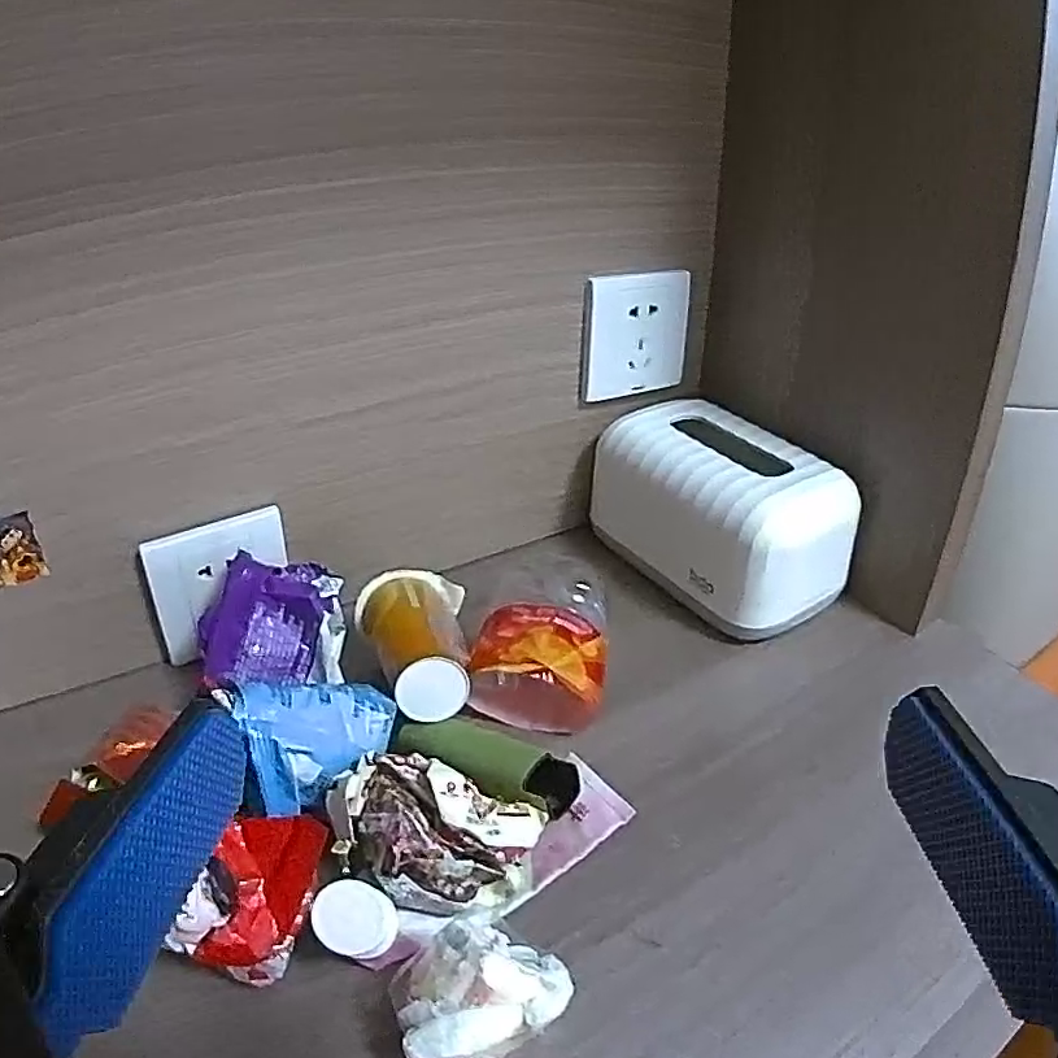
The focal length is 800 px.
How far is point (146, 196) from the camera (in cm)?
32.3
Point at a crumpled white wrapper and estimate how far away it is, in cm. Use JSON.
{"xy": [482, 995], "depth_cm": 23.9}
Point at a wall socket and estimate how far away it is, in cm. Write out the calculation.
Pixel: (638, 332)
Edge pixels: (631, 398), (638, 274)
Size in the image = sqrt((638 - 631)^2 + (398 - 274)^2) = 124 px
Actual size ≈ 8.6 cm
Distance from the camera = focal length * actual size / size in the image = 800 * 8.6 / 124 = 55.5 cm
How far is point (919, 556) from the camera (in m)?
0.465
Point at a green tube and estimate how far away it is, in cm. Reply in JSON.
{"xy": [487, 754], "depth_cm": 34.7}
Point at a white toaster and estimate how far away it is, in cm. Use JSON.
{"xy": [722, 513], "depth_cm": 45.6}
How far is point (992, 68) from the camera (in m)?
0.335
